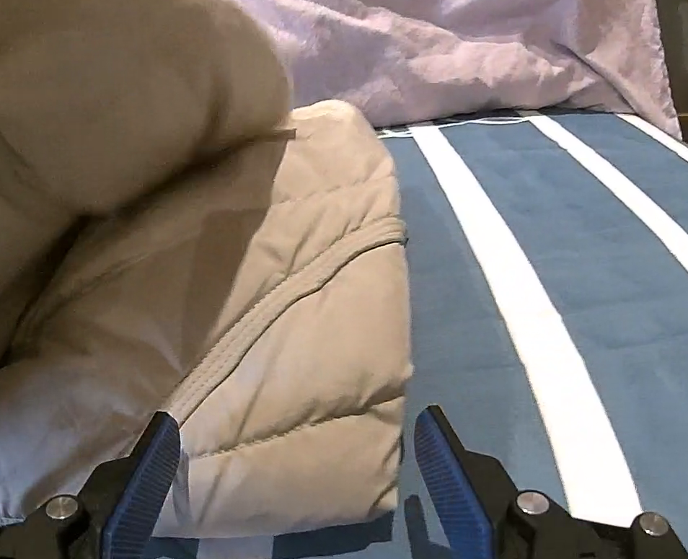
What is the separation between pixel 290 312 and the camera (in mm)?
132

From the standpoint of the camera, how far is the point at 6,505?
0.10 m

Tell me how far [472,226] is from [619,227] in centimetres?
10.1

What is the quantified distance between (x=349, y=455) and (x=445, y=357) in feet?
0.28

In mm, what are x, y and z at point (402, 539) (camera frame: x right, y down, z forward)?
(21, 84, 126)

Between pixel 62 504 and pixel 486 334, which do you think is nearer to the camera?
pixel 62 504

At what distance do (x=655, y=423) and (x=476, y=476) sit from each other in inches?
4.48

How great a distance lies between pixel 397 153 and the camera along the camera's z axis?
387mm

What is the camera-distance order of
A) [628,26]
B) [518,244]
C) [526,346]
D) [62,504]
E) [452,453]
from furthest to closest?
[628,26]
[518,244]
[526,346]
[452,453]
[62,504]

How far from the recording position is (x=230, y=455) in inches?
4.47

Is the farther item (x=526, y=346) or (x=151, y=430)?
(x=526, y=346)

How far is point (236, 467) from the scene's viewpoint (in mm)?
112

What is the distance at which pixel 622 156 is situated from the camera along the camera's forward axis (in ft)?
1.09

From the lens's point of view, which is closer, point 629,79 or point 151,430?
point 151,430

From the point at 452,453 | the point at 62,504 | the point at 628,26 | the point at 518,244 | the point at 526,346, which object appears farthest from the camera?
the point at 628,26

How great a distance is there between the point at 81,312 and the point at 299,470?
0.09 meters

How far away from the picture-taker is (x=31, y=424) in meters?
0.11

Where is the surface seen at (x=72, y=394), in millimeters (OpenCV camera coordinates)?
(-83, 35, 116)

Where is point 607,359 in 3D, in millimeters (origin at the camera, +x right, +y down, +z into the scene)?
(118, 33, 171)

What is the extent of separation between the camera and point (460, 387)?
0.17m

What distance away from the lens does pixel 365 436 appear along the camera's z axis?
0.12 metres

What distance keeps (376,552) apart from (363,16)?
44.2 cm

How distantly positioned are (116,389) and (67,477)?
1.37 inches
